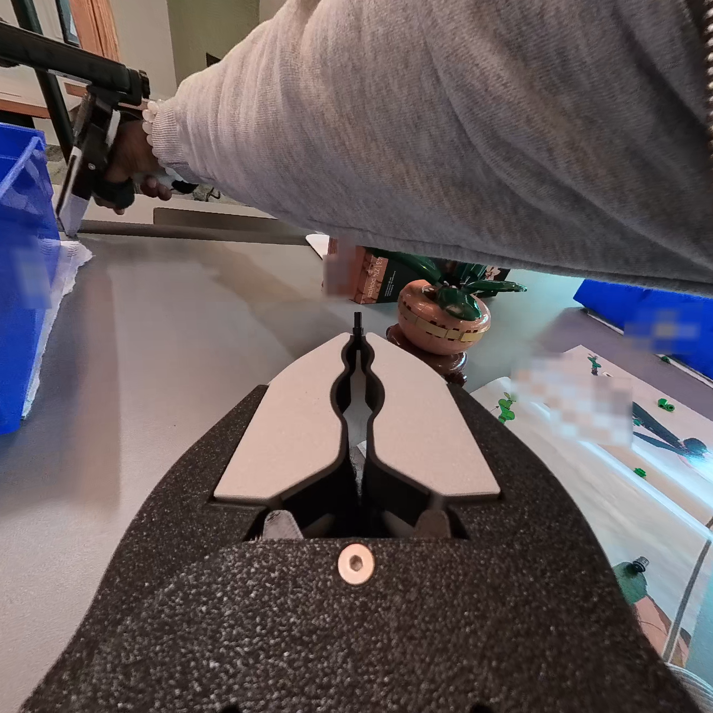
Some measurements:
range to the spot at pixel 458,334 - 24 cm.
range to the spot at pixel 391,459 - 7 cm.
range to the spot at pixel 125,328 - 25 cm.
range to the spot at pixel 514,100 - 9 cm.
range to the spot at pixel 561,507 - 6 cm.
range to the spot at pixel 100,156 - 30 cm.
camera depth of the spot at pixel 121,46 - 357 cm.
